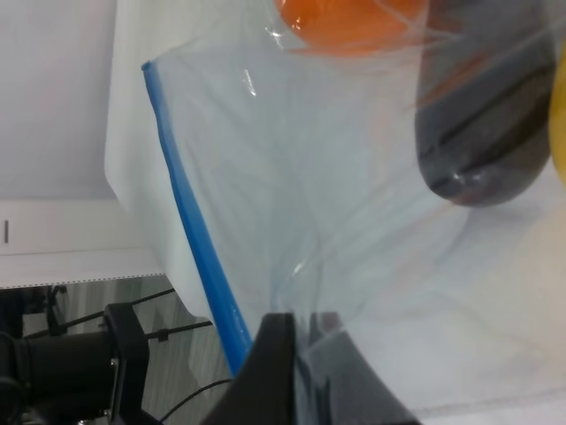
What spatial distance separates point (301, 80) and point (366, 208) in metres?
0.122

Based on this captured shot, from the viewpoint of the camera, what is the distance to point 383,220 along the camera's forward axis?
1.024ft

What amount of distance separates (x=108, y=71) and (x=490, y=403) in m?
0.815

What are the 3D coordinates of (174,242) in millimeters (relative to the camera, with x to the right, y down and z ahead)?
(-125, 31, 625)

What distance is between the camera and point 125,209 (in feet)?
2.632

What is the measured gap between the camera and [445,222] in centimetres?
28.0

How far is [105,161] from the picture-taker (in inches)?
35.36

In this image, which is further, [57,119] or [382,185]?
[57,119]

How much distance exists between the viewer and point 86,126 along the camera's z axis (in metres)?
0.937

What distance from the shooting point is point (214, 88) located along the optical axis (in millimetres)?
512

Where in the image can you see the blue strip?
(190, 229)

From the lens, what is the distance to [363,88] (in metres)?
0.341

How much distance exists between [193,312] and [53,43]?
525mm

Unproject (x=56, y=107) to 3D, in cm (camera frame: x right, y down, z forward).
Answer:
(-37.7, -18.1, 90.2)

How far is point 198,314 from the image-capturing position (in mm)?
570

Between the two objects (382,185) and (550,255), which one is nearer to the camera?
(550,255)

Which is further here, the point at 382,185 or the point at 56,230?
the point at 56,230

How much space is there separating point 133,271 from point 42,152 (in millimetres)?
825
